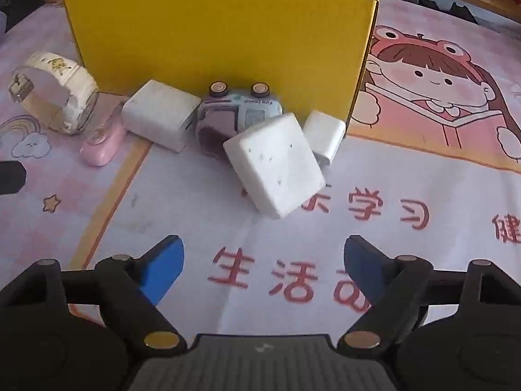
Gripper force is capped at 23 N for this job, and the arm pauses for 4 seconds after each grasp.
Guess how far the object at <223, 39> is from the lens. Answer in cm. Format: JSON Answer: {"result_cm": 22.0}
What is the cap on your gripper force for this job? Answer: 23 N
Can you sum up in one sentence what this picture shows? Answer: A gripper is held over a cartoon-printed mat where white blocks and a few small toy-like items sit beside a big yellow object.
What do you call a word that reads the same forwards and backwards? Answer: A palindrome
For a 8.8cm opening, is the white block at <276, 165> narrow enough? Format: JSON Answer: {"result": true}
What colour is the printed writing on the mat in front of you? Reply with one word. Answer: Red
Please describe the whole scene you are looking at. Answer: Your black gripper with blue pads reaches over a pastel mat printed with red characters and cartoon pictures. Several white blocks, a toy vehicle, a small pink object and a pale watch-like band are grouped in front of a large yellow object. A cartoon girl with a book is printed on the mat at the upper right.
